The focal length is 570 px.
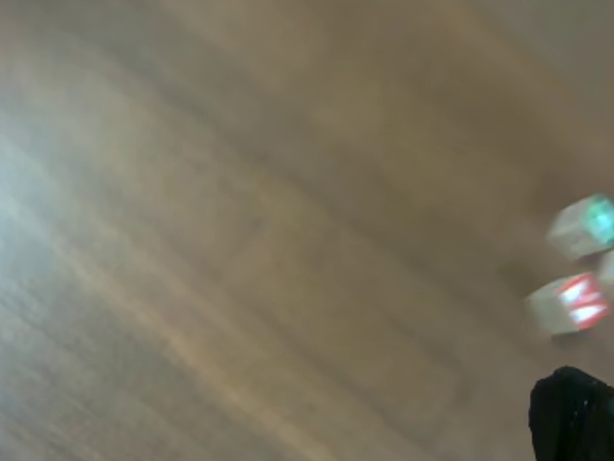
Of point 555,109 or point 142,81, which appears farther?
point 555,109

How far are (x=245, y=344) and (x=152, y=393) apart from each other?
0.183 ft

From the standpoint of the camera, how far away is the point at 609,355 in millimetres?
420

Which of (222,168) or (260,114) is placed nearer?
(222,168)

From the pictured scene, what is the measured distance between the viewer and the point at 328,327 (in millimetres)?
341

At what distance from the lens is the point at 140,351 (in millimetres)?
296

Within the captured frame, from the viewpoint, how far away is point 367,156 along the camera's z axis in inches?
15.46

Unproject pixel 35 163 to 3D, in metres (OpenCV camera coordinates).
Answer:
(-0.151, -0.037, 0.304)

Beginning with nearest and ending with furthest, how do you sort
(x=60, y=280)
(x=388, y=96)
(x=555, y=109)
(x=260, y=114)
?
(x=60, y=280), (x=260, y=114), (x=388, y=96), (x=555, y=109)

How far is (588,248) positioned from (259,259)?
10.09 inches

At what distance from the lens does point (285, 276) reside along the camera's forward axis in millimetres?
339

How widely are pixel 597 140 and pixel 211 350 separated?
0.375 metres

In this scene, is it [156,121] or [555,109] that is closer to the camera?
[156,121]

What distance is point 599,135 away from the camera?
49.3 centimetres

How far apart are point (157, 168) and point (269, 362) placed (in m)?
0.129

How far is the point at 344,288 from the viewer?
1.163ft

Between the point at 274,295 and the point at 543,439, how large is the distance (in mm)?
240

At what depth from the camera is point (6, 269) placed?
0.281 meters

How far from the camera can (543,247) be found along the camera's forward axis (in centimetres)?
42.9

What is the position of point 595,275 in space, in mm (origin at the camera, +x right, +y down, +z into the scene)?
(217, 33, 440)

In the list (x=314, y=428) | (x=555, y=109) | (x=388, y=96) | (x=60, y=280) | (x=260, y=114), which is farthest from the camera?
(x=555, y=109)

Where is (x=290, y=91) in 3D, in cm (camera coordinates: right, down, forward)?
(-1.2, -9.5, 38.5)

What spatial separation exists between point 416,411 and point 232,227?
0.154 m
